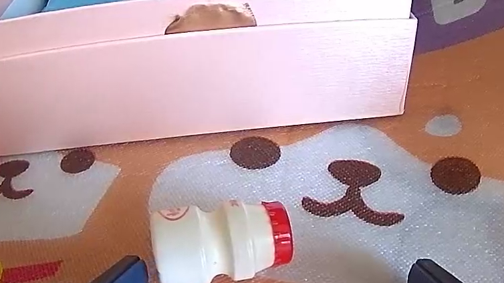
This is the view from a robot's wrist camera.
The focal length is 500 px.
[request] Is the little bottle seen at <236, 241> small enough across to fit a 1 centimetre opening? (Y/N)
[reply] N
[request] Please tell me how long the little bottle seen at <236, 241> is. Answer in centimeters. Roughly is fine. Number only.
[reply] 4
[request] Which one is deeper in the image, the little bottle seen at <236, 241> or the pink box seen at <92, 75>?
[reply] pink box
